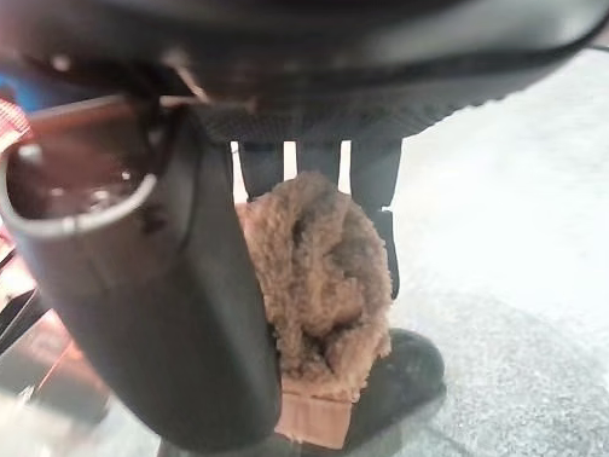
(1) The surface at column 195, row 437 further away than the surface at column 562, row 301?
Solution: No
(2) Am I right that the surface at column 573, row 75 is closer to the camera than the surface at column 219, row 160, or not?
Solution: No
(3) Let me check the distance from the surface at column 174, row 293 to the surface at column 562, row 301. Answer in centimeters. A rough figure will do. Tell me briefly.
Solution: About 51 centimeters, straight-line.
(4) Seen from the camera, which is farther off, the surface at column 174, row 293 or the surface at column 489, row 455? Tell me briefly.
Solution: The surface at column 489, row 455 is more distant.
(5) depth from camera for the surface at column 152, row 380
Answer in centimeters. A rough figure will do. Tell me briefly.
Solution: Around 7 centimeters.
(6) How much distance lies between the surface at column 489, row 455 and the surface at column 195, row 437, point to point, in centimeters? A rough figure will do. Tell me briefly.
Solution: I'd say 40 centimeters.
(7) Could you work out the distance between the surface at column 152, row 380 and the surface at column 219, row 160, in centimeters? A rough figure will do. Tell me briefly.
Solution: Roughly 4 centimeters in a straight line.
